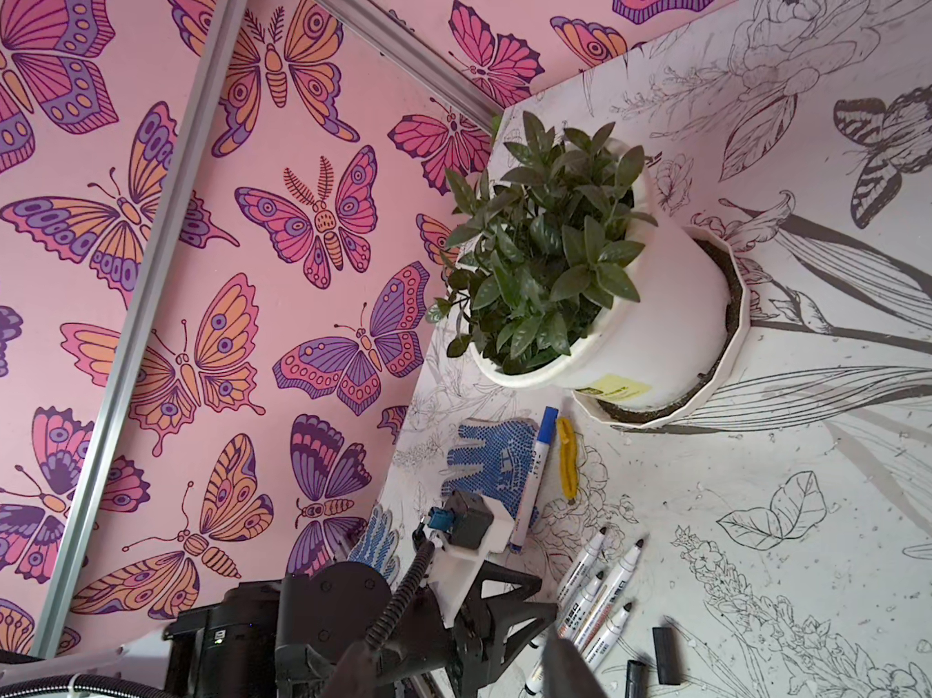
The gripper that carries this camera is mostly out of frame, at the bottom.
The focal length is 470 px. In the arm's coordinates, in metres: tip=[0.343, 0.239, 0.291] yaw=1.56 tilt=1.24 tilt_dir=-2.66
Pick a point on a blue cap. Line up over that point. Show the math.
Blue cap: pixel (548, 415)
Where the gripper would land: (893, 671)
Offset right in the image: about -0.186 m
Offset up in the image: about 0.213 m
Image right, in the arm's axes = (cos(yaw), sin(yaw)) = (cos(1.56), sin(1.56)) = (0.011, 1.000)
Image up, in the arm's axes = (-sin(yaw), cos(yaw)) = (-1.000, 0.011)
Move = offset right * image right + offset up * image up = -0.186 * (0.011, 1.000) + 0.213 * (-1.000, 0.011) = (-0.215, -0.184) m
Goal = tip + move = (0.343, 0.239) + (-0.215, -0.184) = (0.128, 0.055) m
Distance to move = sqrt((-0.215)^2 + (-0.184)^2) = 0.283 m
Lined up to begin with (within 0.02 m)? 0.283 >= 0.02, so no
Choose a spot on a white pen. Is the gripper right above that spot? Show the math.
White pen: pixel (576, 615)
Where the gripper would land: (893, 671)
Offset right in the image: about -0.193 m
Offset up in the image: about 0.043 m
Image right, in the arm's axes = (cos(yaw), sin(yaw)) = (cos(1.56), sin(1.56)) = (0.011, 1.000)
Image up, in the arm's axes = (-sin(yaw), cos(yaw)) = (-1.000, 0.011)
Move = offset right * image right + offset up * image up = -0.193 * (0.011, 1.000) + 0.043 * (-1.000, 0.011) = (-0.045, -0.193) m
Goal = tip + move = (0.343, 0.239) + (-0.045, -0.193) = (0.298, 0.046) m
Distance to move = sqrt((-0.045)^2 + (-0.193)^2) = 0.198 m
Lined up (within 0.02 m)? 0.198 >= 0.02, so no
